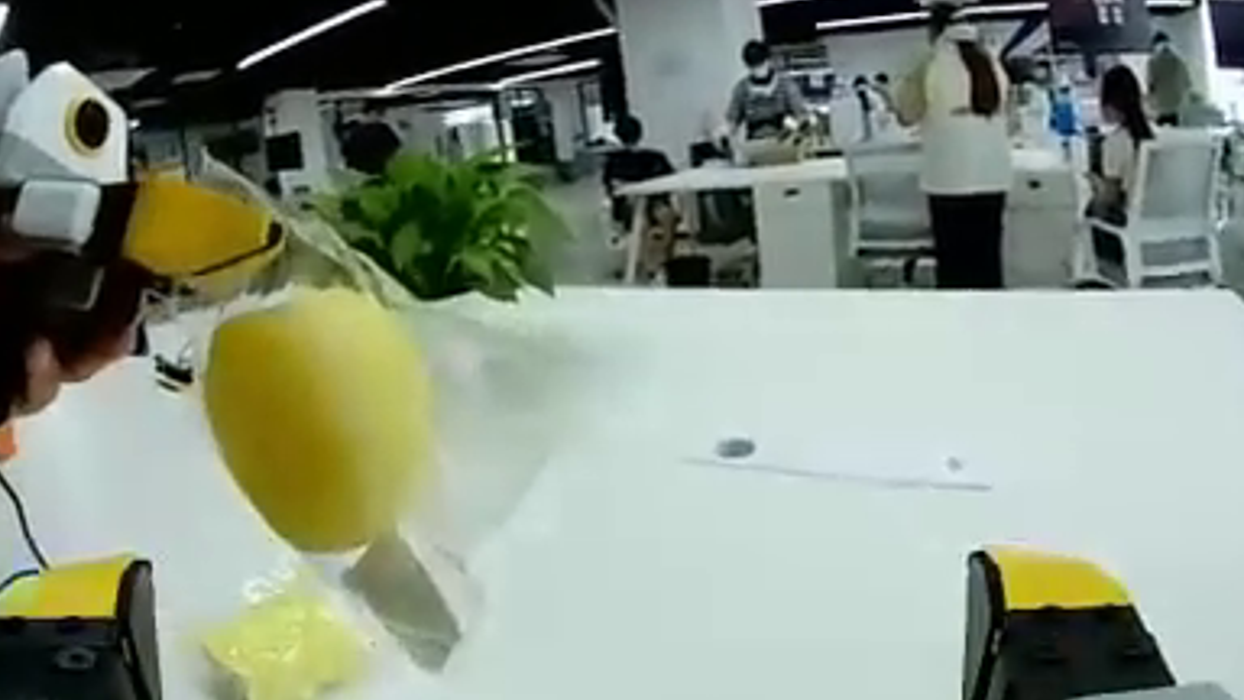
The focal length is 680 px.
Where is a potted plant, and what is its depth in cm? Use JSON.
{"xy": [461, 228], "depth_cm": 86.3}
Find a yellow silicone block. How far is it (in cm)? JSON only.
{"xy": [280, 653], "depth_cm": 34.7}
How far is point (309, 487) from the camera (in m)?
0.165
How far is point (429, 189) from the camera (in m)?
0.844
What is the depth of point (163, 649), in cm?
38.9
